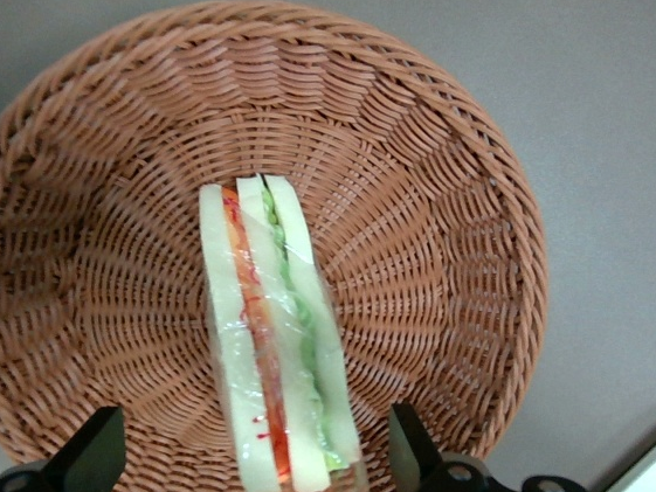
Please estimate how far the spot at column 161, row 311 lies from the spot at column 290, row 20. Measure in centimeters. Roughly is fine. approx. 17 cm
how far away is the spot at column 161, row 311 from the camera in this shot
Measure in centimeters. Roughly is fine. approx. 26 cm
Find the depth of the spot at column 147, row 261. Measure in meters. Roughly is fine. approx. 0.25 m
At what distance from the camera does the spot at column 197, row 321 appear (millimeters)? approx. 261 mm
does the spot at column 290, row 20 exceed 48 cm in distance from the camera no
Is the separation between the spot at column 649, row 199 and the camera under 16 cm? no
